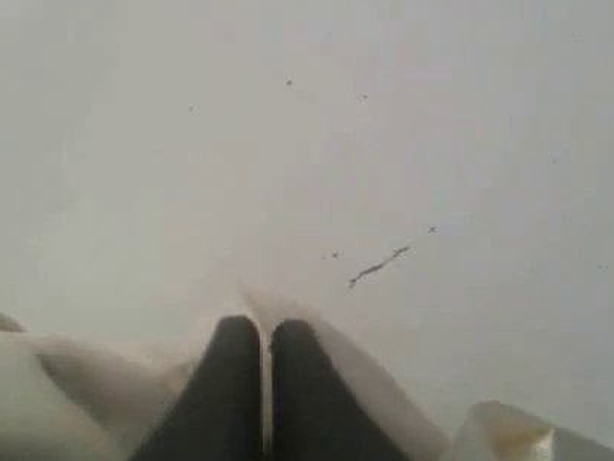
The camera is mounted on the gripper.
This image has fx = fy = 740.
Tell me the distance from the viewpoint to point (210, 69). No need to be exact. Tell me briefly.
In camera coordinates, point (210, 69) has a depth of 321 mm.
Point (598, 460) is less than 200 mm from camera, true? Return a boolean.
False
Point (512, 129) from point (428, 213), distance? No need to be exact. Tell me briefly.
The Euclidean distance from point (512, 129) to point (428, 213) measures 55 mm.
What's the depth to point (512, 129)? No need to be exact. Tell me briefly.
The distance from the camera to point (512, 129) is 317 mm.
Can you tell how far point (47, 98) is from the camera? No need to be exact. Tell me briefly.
Point (47, 98) lies at roughly 312 mm from the camera.
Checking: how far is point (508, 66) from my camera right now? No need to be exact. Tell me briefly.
The scene depth at point (508, 66) is 329 mm.
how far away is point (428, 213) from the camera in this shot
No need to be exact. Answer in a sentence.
Relative to the camera, point (428, 213) sits at a depth of 300 mm.
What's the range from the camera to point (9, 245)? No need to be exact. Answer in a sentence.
The estimated depth of point (9, 245) from the camera is 286 mm.
